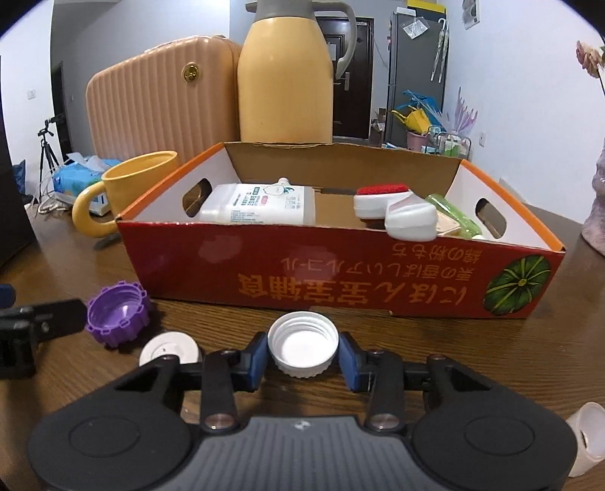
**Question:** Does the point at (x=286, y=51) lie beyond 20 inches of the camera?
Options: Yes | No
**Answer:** No

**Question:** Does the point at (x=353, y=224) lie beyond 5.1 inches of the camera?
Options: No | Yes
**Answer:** Yes

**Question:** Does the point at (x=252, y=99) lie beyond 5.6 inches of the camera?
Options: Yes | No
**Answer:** Yes

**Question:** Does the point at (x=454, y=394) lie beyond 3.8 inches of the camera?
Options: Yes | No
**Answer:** No

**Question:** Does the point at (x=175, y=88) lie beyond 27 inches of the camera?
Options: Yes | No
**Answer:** No

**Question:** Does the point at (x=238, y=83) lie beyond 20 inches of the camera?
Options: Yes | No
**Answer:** No

